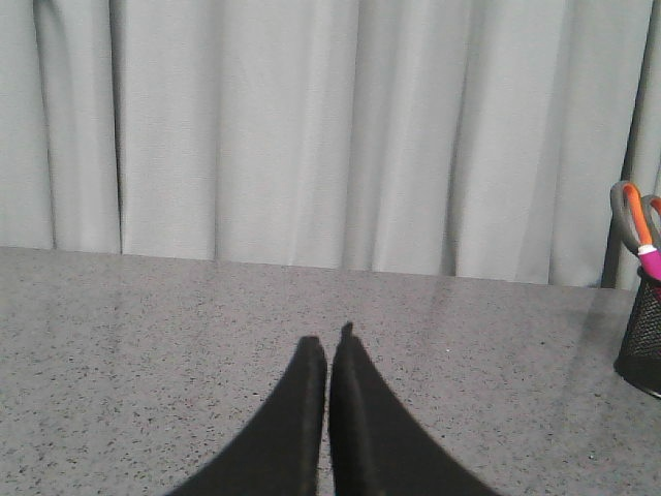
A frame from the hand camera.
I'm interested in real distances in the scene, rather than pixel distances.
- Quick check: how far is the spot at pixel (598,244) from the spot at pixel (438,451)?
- Roughly 0.746 m.
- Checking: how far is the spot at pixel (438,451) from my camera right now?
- Around 0.072 m.
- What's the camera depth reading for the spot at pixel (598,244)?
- Its depth is about 0.724 m.
